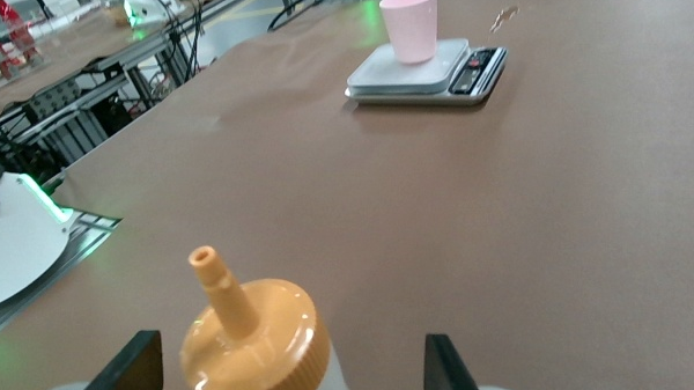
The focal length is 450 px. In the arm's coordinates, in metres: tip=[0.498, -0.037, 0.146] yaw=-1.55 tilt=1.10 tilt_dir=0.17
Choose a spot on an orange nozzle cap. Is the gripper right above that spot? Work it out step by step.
Orange nozzle cap: at (257, 363)
Spot straight below the gripper: (297, 342)
Error right in the picture: about -0.009 m
Error up in the picture: about -0.014 m
Picture right, in the arm's axes = (cos(yaw), sin(yaw)) = (cos(-1.55), sin(-1.55)) = (0.021, -1.000)
Picture up, in the arm's axes = (-sin(yaw), cos(yaw)) = (1.000, 0.021)
Move = error right * picture right + error up * picture up = -0.009 * (0.021, -1.000) + (-0.014) * (1.000, 0.021) = (-0.014, 0.009) m
New position = tip + move = (0.498, -0.037) + (-0.014, 0.009) = (0.484, -0.028) m
Distance to move = sqrt((-0.014)^2 + 0.009^2) = 0.017 m
Lined up (within 0.02 m)? 0.017 < 0.02, so yes
